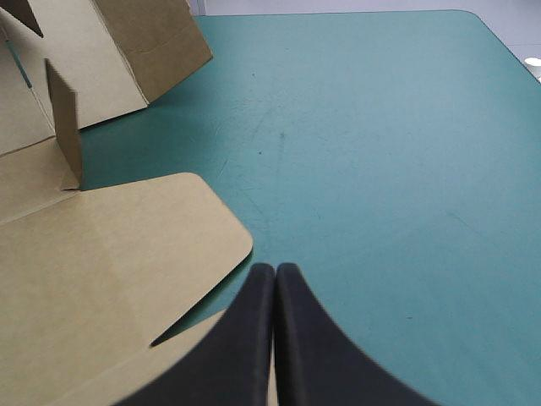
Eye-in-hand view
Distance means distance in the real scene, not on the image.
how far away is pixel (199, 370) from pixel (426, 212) About 12.6 inches, straight-line.
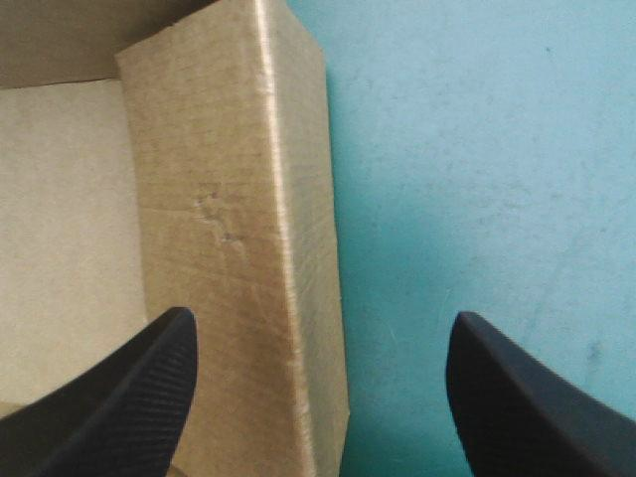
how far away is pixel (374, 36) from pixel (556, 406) About 8.0 inches, straight-line.
